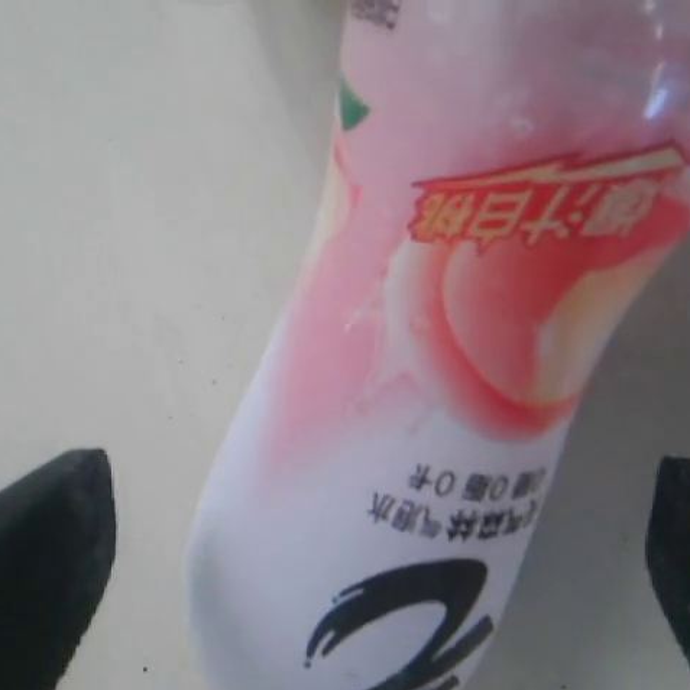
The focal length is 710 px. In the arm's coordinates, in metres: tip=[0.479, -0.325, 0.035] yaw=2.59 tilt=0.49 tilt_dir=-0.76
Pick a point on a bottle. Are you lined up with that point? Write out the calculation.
Bottle: at (533, 148)
Where the gripper would land: (394, 504)
Error right in the picture: about 0.023 m
Error up in the picture: about 0.059 m
Picture right, in the arm's axes = (cos(yaw), sin(yaw)) = (cos(2.59), sin(2.59)) = (-0.852, 0.524)
Picture up, in the arm's axes = (-sin(yaw), cos(yaw)) = (-0.524, -0.852)
Move = error right * picture right + error up * picture up = 0.023 * (-0.852, 0.524) + 0.059 * (-0.524, -0.852) = (-0.051, -0.038) m
New position = tip + move = (0.479, -0.325) + (-0.051, -0.038) = (0.428, -0.363) m
Length of the move = sqrt((-0.051)^2 + (-0.038)^2) = 0.064 m
Lined up (within 0.02 m)? 0.064 >= 0.02, so no
